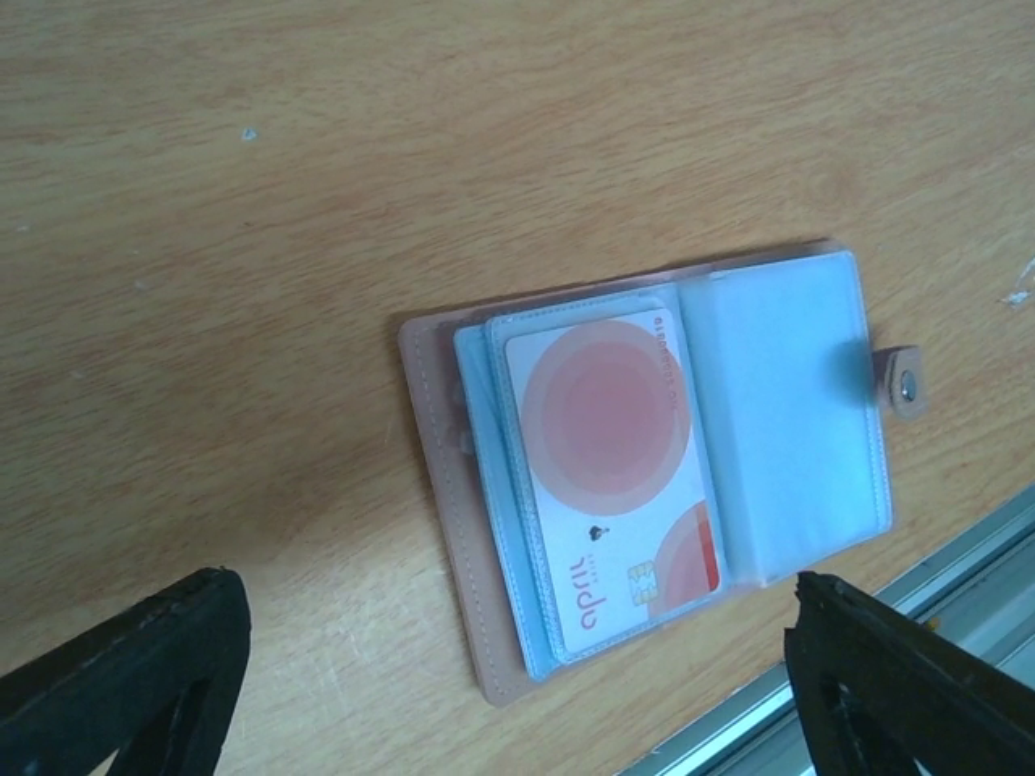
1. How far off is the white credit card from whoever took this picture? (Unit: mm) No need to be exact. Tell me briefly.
Approximately 173 millimetres.
